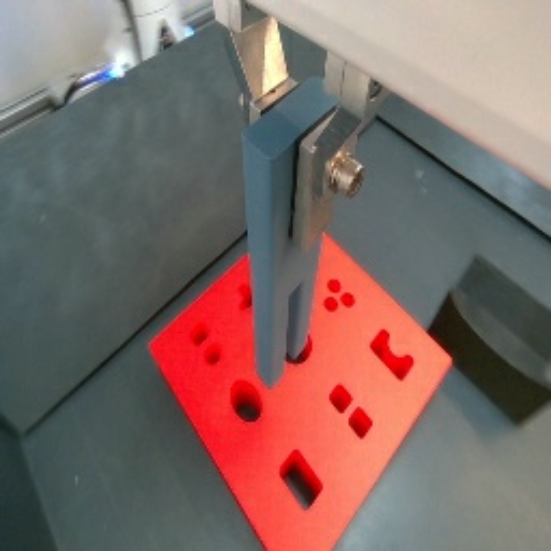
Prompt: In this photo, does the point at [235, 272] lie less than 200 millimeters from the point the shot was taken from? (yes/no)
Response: No

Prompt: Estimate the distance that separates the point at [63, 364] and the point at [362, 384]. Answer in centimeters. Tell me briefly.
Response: Measured in 3D, the distance from the point at [63, 364] to the point at [362, 384] is 33.2 centimeters.

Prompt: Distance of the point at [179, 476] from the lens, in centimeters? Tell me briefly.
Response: In camera coordinates, the point at [179, 476] has a depth of 35.0 centimeters.

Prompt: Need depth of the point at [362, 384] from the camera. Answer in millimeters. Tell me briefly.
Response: Along the camera's viewing axis, the point at [362, 384] is 340 millimeters out.

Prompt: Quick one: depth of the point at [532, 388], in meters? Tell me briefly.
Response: The range from the camera to the point at [532, 388] is 0.332 meters.

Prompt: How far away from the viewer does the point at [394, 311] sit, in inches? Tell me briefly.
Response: The depth of the point at [394, 311] is 14.9 inches.

